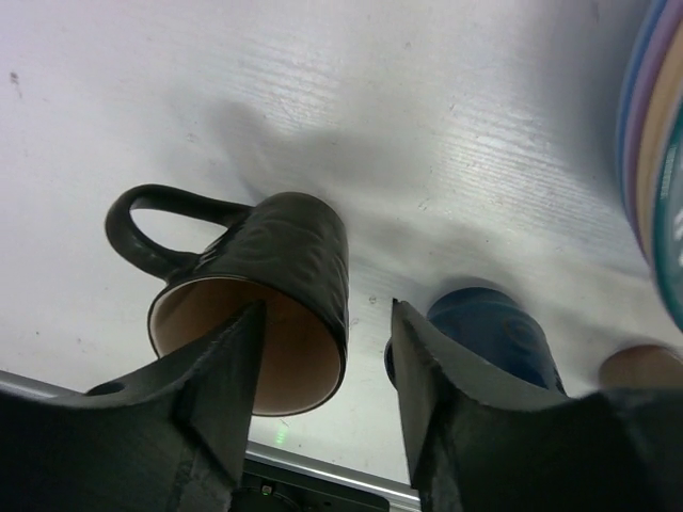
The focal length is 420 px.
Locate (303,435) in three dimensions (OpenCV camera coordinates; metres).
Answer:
(-0.033, 0.129, 0.302)

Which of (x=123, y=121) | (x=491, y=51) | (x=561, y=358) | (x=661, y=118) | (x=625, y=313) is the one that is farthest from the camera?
(x=561, y=358)

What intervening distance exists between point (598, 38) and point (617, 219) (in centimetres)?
7.5

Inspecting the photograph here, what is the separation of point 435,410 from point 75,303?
25.6 cm

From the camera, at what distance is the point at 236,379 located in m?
0.110

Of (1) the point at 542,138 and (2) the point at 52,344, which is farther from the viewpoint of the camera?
(2) the point at 52,344

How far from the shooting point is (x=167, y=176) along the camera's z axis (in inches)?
7.73

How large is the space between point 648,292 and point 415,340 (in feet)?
0.519

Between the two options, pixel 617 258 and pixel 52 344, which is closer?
pixel 617 258

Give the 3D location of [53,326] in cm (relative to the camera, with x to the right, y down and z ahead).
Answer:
(-19.3, 4.4, 27.0)

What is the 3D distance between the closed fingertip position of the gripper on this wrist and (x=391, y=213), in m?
0.069

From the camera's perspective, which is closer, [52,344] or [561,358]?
[561,358]

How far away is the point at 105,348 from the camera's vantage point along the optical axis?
10.86 inches

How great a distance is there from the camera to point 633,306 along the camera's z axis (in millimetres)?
203

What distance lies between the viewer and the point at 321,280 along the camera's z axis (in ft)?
0.464

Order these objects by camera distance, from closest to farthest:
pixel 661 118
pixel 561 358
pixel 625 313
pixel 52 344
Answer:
pixel 661 118
pixel 625 313
pixel 561 358
pixel 52 344

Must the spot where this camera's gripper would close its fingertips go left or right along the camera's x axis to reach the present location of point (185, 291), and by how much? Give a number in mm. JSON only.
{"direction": "left", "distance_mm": 46}

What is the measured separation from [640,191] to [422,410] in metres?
0.082

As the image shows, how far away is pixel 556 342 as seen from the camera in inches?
8.77

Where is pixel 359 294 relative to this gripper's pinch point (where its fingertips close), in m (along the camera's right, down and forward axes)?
(0.014, -0.006, 0.074)

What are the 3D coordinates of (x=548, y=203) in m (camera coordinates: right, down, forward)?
(0.087, -0.024, 0.179)

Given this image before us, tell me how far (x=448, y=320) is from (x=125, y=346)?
21.1cm

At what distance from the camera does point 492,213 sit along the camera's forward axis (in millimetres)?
186

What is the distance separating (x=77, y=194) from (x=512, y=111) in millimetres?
208

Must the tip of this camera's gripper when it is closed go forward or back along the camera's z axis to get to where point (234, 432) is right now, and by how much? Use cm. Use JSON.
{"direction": "back", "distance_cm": 4.0}

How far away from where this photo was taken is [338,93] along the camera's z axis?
0.541 feet

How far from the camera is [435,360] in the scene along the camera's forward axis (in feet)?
0.297
